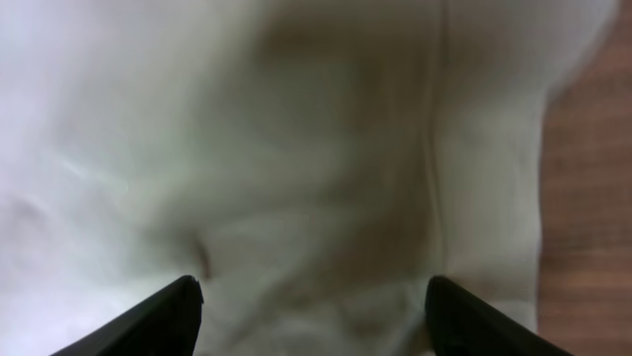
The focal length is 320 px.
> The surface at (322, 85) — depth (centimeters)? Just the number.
8.5
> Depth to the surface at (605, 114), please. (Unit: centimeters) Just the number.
8.0
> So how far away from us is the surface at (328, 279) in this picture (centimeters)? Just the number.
10.1
